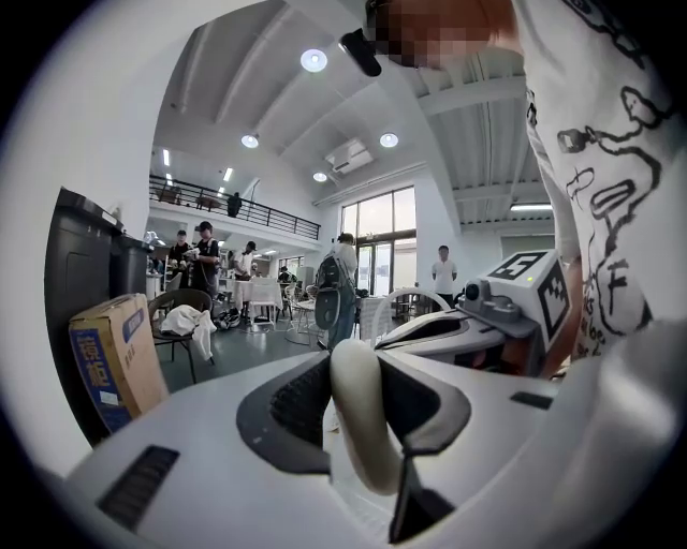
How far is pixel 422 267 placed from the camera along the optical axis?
14.300 feet

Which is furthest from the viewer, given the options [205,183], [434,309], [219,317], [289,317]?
[205,183]

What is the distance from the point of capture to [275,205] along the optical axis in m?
5.633

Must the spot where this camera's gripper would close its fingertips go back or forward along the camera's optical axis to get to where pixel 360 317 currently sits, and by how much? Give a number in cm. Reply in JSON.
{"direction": "forward", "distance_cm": 175.9}

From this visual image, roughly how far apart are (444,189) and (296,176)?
19.726 feet

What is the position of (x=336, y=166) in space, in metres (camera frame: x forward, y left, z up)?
(4.700, 0.350, 3.429)

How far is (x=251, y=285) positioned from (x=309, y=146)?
16.807 ft

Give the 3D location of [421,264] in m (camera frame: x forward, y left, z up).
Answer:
(4.390, -2.104, 0.237)

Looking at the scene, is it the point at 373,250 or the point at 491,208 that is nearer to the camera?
the point at 491,208

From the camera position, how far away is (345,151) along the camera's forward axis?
450.0 centimetres

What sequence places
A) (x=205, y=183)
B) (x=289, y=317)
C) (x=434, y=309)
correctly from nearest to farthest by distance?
(x=434, y=309) < (x=289, y=317) < (x=205, y=183)

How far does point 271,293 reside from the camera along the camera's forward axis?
8.236ft

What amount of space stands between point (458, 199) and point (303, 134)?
4.811m

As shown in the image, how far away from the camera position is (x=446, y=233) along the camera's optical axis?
13.221 ft

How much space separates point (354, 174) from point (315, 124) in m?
2.253

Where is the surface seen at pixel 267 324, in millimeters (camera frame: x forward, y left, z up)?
(2694, 1436, -939)

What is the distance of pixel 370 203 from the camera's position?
5.856 metres

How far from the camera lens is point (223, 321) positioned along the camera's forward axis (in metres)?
2.005

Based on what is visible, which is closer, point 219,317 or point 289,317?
point 219,317

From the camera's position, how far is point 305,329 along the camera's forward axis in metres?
2.680

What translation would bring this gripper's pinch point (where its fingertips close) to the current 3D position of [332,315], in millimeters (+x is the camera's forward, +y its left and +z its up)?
(1722, 182, -446)

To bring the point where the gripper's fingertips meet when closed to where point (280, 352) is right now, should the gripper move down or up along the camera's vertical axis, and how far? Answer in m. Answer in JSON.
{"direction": "down", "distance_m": 0.886}

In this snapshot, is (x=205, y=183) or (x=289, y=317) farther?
(x=205, y=183)

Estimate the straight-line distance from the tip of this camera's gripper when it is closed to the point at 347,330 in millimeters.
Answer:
1907

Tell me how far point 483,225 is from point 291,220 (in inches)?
253.53

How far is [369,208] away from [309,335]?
5063 millimetres

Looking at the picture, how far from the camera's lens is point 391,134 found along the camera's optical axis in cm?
332.4
